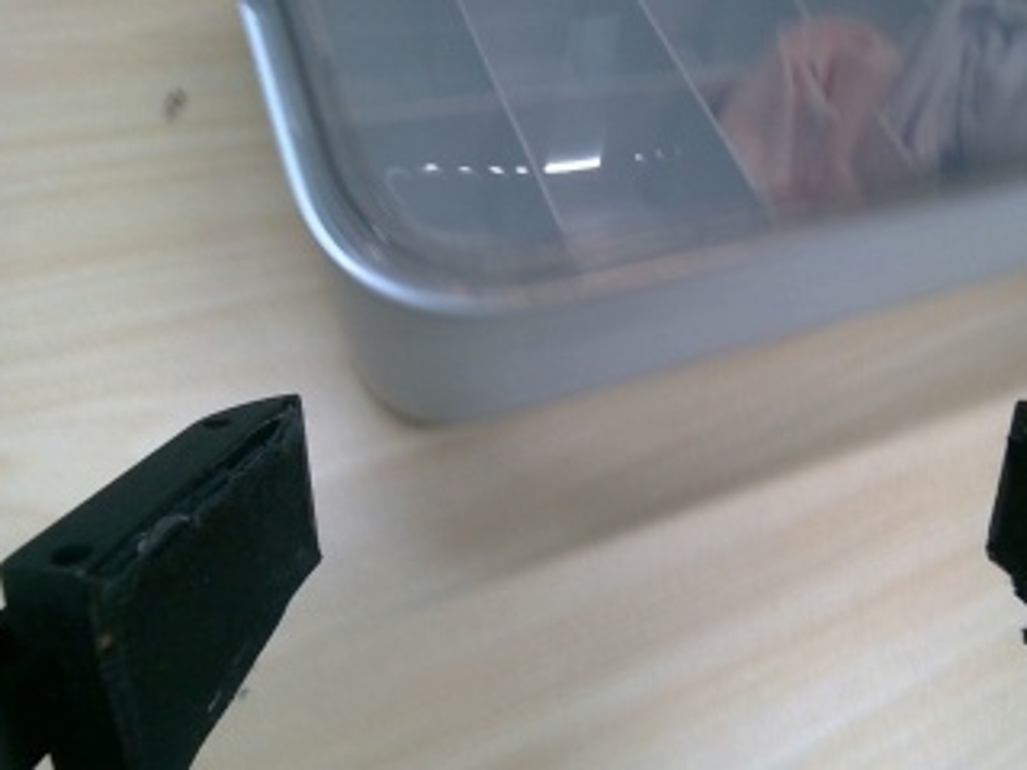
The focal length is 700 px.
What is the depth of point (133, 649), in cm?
6.1
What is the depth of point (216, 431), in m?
0.08
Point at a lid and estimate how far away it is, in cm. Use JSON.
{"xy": [560, 139], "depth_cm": 27.2}
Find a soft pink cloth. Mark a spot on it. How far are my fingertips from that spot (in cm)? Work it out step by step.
Where the fingertips would meet: at (645, 431), depth ≈ 11.4 cm
Soft pink cloth: at (797, 113), depth ≈ 23.6 cm
Ahead = object depth − fingertip depth = 23.6 − 11.4 = 12.2 cm
Right of the fingertips ≈ 6.2 cm
Down from the fingertips ≈ -10.0 cm
Straight-line distance = √(ahead² + right² + down²) = √(12.2² + 6.2² + (-10.0)²) = 16.9 cm
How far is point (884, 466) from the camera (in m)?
0.24
